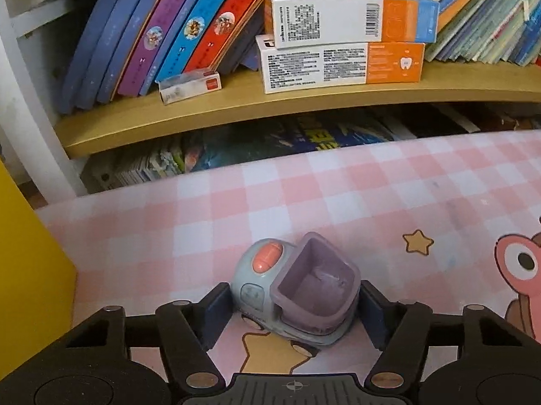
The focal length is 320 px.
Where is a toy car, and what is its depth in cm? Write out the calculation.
Position in the image: (299, 292)
Edge pixels: (279, 334), (317, 233)
Apparent span = √((317 - 279)² + (334 - 233)²) = 108 px
Real span ≈ 4.5 cm
Depth = focal length × real span / apparent span = 320 × 4.5 / 108 = 13.3 cm
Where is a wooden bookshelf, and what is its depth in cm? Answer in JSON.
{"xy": [122, 122], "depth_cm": 24.0}
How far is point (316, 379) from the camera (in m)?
0.062
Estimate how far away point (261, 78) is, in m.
0.249
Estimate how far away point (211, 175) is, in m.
0.242
